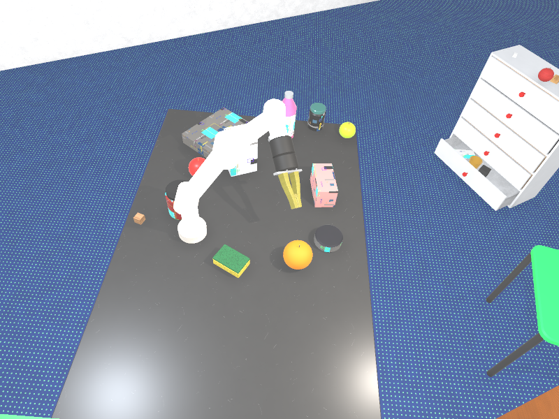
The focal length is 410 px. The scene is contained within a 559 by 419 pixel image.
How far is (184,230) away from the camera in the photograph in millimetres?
1222

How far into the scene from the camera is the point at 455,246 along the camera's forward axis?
228.2 cm

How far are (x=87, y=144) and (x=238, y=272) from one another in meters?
1.917

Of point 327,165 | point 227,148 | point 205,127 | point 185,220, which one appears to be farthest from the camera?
point 205,127

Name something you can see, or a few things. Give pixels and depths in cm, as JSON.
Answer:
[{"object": "sponge", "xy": [231, 260], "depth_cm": 117.0}, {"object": "can", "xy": [328, 238], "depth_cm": 123.6}, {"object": "box", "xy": [323, 185], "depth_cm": 131.5}, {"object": "jar", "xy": [316, 116], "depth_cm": 154.2}]

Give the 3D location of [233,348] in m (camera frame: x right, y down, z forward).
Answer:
(-0.115, 0.349, 1.043)

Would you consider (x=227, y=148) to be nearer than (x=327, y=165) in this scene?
Yes

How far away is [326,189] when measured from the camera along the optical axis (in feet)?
4.278

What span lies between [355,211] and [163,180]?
647 millimetres

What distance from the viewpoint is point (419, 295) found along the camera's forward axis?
2076mm

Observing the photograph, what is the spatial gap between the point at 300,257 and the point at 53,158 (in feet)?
6.671

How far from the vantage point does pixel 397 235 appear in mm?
2306

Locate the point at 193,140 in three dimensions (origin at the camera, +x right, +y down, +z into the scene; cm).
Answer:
(-30.2, -24.5, 146.0)

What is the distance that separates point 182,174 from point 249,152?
0.810 ft

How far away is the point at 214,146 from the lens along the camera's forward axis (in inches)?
38.38

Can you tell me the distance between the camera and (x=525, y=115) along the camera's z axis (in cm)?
220.1

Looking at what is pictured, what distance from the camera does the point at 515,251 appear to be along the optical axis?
2.289 meters

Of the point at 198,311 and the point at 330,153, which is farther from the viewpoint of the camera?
the point at 330,153
